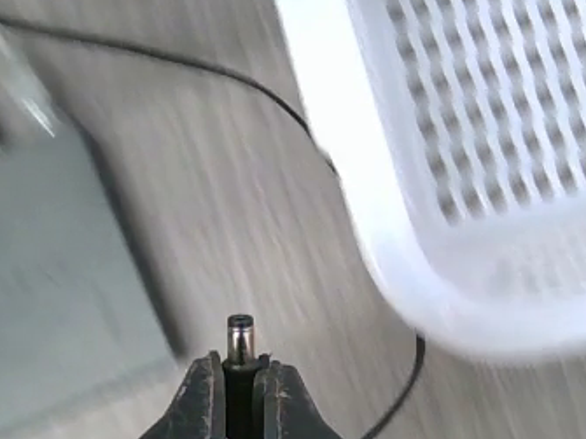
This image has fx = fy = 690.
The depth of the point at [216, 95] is 11.2 inches.
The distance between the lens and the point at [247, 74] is 11.3 inches.
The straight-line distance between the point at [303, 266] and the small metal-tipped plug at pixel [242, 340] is 5.7 inches.
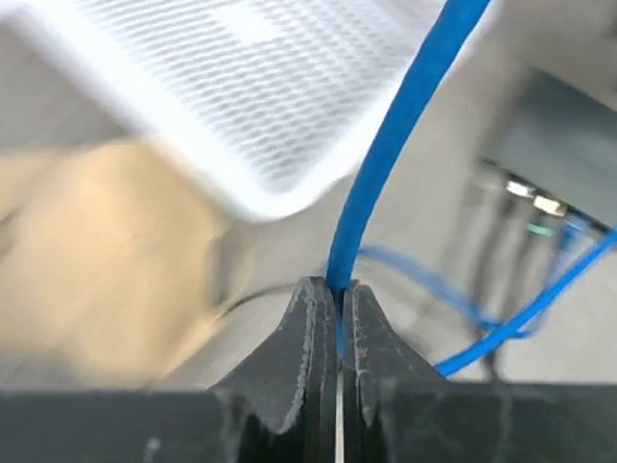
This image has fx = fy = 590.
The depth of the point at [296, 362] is 3.6 inches.
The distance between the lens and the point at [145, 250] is 17.1 inches.
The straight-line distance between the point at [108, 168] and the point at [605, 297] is 17.0 inches.
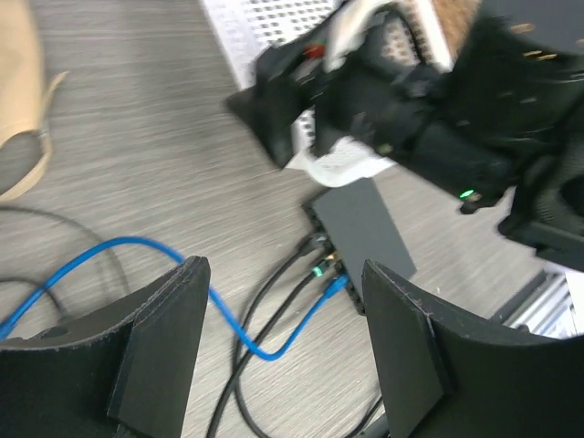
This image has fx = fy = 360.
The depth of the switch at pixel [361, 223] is 17.1 inches.
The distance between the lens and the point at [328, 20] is 8.0 inches.
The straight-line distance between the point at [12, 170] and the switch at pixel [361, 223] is 13.5 inches.
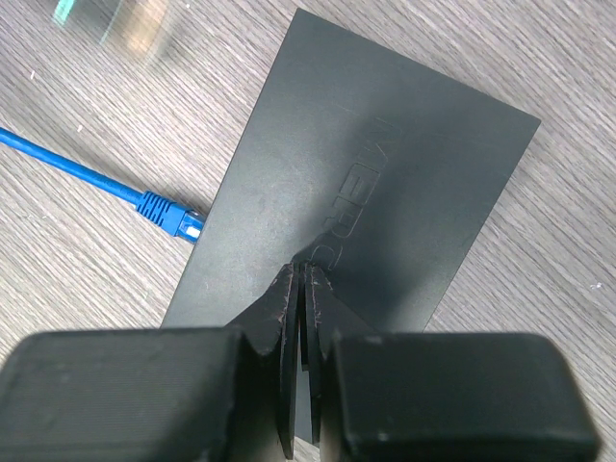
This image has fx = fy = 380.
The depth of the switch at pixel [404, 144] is 5.5 inches.
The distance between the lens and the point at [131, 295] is 7.5 inches.
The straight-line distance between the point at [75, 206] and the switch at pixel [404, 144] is 6.4 inches.
